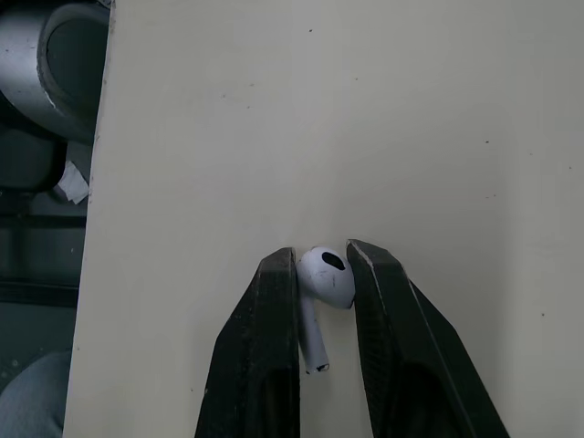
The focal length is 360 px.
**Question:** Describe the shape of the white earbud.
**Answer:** It has a rounded head with a thin, straight stem.

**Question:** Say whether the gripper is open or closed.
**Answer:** The gripper is closed on an object between its fingertips.

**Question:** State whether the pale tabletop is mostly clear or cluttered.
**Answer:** The tabletop is mostly clear.

**Question:** Relative to the camera, is pixel (242, 233) nearer than the earbud near (328, 275)? Yes or no?
**Answer:** no

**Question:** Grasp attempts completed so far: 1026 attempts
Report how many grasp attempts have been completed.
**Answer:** 1026 attempts

